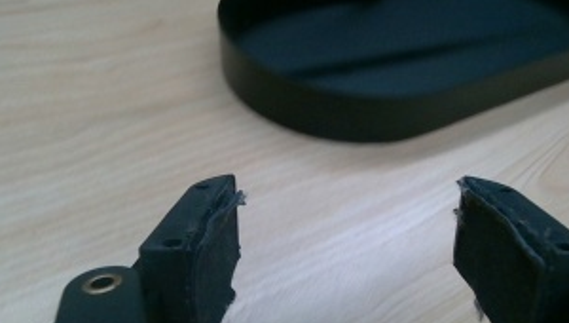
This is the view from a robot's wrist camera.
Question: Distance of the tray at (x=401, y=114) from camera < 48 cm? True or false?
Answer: True

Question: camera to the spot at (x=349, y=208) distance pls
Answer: About 18 cm from the camera.

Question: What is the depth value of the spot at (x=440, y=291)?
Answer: 15 cm, roughly.

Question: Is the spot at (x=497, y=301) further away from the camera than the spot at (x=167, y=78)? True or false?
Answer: False

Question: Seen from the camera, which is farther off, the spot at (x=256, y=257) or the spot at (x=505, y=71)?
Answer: I'd go with the spot at (x=505, y=71).

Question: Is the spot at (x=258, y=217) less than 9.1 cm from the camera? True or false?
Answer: False

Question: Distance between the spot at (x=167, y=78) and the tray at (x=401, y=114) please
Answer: About 13 cm.

